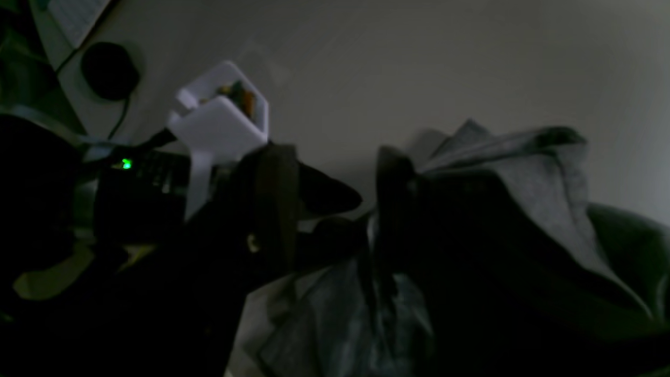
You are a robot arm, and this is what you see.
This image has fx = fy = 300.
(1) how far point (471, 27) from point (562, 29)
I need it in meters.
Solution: Approximately 0.062 meters.
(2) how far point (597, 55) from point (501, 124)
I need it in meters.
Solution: Approximately 0.079 meters.
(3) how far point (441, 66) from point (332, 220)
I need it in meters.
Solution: Approximately 0.150 meters.
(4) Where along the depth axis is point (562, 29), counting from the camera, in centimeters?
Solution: The depth is 21.3 centimeters.
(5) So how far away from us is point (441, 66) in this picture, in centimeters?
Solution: I'd say 23.5 centimeters.
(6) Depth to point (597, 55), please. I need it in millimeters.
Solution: Roughly 200 millimeters from the viewpoint.
